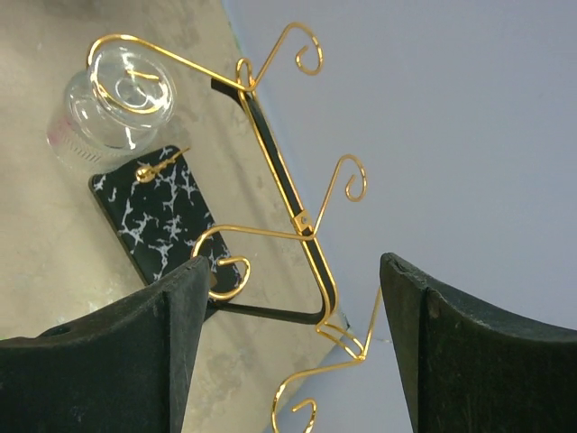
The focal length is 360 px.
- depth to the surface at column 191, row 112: 583 mm
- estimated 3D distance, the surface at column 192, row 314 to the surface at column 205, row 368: 495 mm
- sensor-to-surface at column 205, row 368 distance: 565 mm
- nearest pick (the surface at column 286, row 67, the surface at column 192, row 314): The surface at column 192, row 314
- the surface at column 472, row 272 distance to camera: 605 mm
